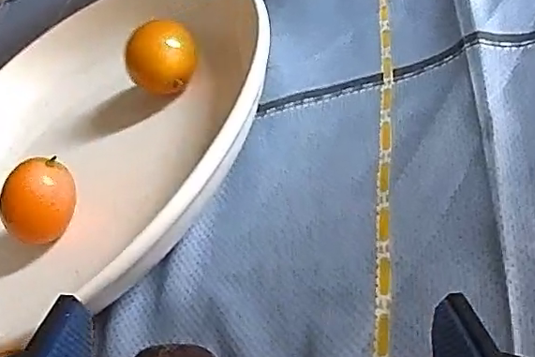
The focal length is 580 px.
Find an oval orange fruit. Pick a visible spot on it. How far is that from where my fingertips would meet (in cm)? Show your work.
Where the fingertips would meet: at (270, 312), depth ≈ 12.9 cm
Oval orange fruit: at (38, 194), depth ≈ 24.8 cm
Ahead = object depth - fingertip depth = 24.8 - 12.9 = 11.9 cm
Right of the fingertips ≈ -10.4 cm
Down from the fingertips ≈ -1.8 cm
Straight-line distance = sqrt(ahead^2 + right^2 + down^2) = sqrt(11.9^2 + (-10.4)^2 + (-1.8)^2) = 15.9 cm
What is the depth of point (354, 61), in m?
0.26
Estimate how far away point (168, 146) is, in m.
0.27
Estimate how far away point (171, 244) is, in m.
0.21
